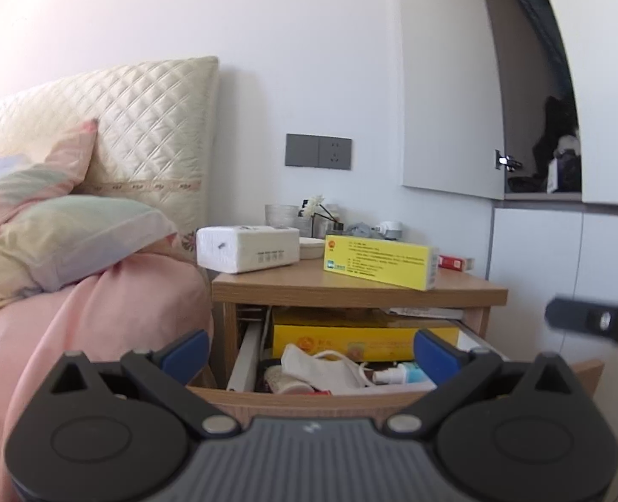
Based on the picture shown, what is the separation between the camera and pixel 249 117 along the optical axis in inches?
29.90

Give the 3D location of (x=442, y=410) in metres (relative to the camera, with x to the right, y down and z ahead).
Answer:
(0.031, 0.037, 0.061)

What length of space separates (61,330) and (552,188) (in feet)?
3.28

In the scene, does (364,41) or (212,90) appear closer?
(212,90)

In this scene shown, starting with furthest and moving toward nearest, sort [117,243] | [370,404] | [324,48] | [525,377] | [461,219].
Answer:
1. [461,219]
2. [324,48]
3. [117,243]
4. [370,404]
5. [525,377]

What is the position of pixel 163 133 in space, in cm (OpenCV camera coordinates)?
(-32.4, -26.4, 61.5)

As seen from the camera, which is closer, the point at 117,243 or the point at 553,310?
the point at 553,310

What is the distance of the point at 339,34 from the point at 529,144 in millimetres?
696

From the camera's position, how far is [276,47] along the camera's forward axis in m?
0.74

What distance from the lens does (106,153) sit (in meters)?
0.60

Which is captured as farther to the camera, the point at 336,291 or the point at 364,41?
the point at 364,41

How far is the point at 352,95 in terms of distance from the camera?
777 millimetres

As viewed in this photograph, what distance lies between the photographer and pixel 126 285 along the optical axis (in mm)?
369

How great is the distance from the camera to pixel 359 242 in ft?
1.37

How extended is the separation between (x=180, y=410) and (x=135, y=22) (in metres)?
1.09

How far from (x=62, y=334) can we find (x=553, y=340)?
89.1 centimetres

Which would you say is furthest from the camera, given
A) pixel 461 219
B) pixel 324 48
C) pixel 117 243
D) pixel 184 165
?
pixel 461 219

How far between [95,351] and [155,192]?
1.544ft

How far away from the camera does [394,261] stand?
1.253 ft

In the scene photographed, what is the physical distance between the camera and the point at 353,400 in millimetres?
182

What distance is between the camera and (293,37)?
736 millimetres

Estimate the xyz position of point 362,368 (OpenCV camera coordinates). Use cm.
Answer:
(6.7, 14.9, 37.6)

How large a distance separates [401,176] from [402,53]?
374mm
